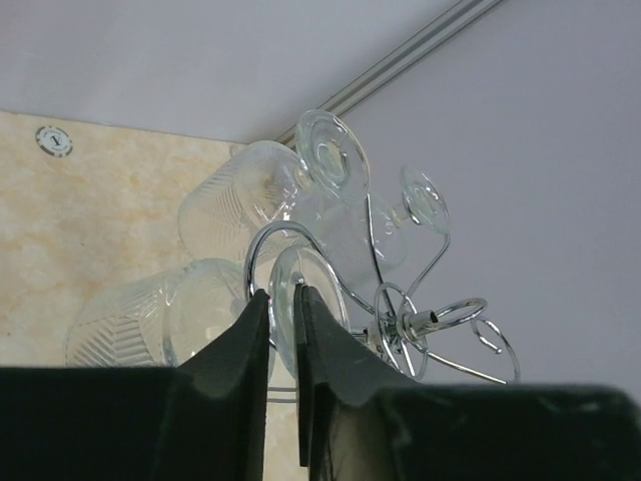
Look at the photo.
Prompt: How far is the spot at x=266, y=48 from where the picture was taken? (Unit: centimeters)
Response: The spot at x=266, y=48 sits about 55.5 centimeters away.

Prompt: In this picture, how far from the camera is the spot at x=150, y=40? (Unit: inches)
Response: Around 17.8 inches.

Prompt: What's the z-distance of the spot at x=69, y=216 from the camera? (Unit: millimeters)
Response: 458 millimeters, roughly.

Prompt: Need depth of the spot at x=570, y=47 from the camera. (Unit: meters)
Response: 0.587 meters from the camera.

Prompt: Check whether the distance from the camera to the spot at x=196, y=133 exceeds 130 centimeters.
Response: No

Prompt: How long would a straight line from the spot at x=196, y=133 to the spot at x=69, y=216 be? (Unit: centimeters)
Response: About 27.2 centimeters apart.

